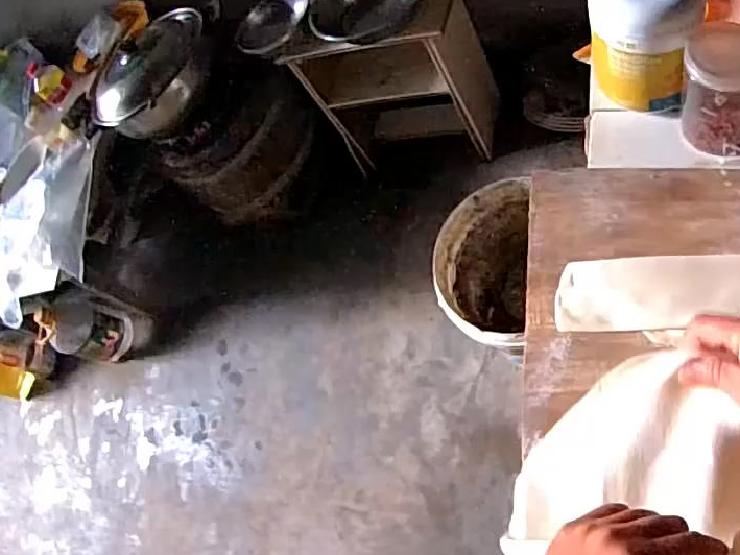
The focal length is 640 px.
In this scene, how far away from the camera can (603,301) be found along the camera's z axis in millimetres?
513

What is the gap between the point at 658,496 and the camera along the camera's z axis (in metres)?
0.425

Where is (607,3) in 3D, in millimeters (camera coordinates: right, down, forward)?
(177, -243, 492)

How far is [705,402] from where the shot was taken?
1.344 ft

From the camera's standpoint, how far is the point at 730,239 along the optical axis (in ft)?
1.608

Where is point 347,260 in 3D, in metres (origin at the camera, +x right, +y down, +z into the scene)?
(-0.063, -0.046, 1.761)

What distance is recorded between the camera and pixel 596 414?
45.5 cm

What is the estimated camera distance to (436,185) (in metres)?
1.663

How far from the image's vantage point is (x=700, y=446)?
41.2 cm

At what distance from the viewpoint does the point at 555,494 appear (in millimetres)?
466

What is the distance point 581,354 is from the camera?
0.505m

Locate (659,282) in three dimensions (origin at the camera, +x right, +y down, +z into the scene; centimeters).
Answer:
(23.6, 0.0, 49.2)
